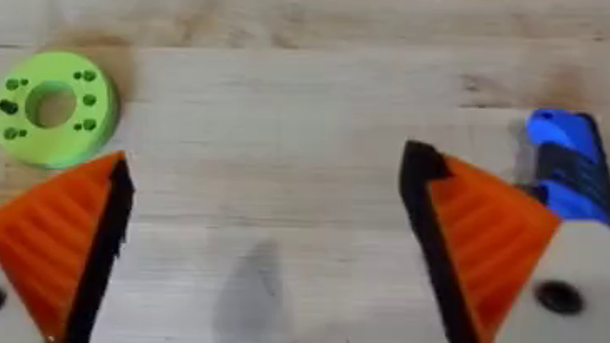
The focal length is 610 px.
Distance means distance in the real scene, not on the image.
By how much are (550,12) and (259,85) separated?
0.233 m

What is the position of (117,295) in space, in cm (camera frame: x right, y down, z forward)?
(-13.0, 8.6, 41.7)

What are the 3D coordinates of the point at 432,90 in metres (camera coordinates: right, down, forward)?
(0.095, -0.061, 0.463)

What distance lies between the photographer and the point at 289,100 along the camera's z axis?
1.503 feet

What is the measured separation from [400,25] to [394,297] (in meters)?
0.206

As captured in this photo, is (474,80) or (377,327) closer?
(377,327)

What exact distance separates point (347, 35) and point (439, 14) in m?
0.074

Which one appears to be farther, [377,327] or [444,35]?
[444,35]

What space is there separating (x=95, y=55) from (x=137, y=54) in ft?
0.109

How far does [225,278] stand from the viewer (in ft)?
1.387

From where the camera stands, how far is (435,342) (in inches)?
16.41

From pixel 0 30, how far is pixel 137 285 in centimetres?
23.7

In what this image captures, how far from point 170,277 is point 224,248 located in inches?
1.64

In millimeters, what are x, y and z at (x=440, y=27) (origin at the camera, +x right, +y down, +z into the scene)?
(105, -112, 478)

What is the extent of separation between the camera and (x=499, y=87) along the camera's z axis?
1.528ft

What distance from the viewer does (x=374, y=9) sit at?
1.578 ft

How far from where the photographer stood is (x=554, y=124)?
42.2 cm

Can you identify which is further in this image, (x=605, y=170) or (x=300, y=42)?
(x=300, y=42)

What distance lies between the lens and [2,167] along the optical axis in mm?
438

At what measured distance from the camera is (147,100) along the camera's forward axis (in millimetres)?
455

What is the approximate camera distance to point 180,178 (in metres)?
0.440
